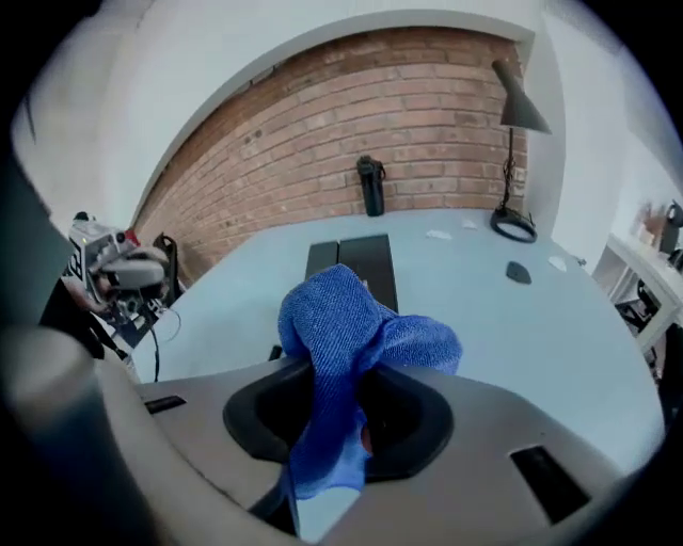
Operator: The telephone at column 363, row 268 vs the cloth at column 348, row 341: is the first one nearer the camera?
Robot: no
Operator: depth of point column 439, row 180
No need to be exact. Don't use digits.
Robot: forty-nine centimetres
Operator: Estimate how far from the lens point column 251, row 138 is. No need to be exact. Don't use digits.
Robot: fifty-five centimetres
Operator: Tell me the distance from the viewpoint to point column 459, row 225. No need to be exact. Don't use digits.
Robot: forty-one centimetres
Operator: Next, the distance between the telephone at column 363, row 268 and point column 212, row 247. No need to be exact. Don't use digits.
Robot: one hundred forty centimetres
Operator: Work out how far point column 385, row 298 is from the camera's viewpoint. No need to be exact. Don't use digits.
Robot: eighteen centimetres
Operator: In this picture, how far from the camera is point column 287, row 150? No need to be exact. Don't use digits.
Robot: fifty-seven centimetres
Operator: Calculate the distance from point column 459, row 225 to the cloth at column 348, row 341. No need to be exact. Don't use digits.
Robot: fifty-one centimetres
